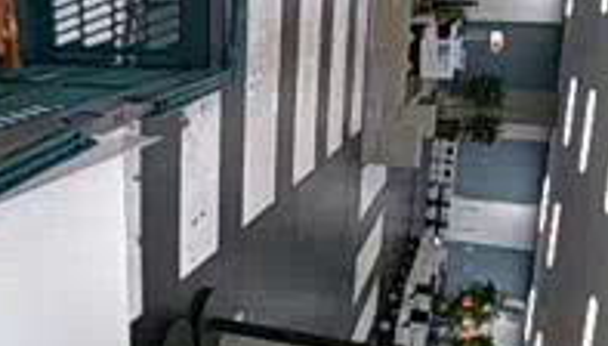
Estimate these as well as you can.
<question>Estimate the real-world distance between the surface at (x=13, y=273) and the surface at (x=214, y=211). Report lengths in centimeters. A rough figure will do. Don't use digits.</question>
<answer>two hundred fifty-one centimetres</answer>
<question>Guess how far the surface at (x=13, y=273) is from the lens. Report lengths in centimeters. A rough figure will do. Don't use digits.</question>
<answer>forty-nine centimetres</answer>
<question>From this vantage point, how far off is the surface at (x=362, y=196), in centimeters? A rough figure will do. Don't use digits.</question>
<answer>seven hundred twelve centimetres</answer>
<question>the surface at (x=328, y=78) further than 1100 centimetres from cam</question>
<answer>no</answer>
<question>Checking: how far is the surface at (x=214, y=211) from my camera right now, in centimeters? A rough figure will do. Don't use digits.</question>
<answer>two hundred ninety-nine centimetres</answer>
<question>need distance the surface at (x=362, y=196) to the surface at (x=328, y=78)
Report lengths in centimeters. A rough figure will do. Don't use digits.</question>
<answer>two hundred thirty-nine centimetres</answer>
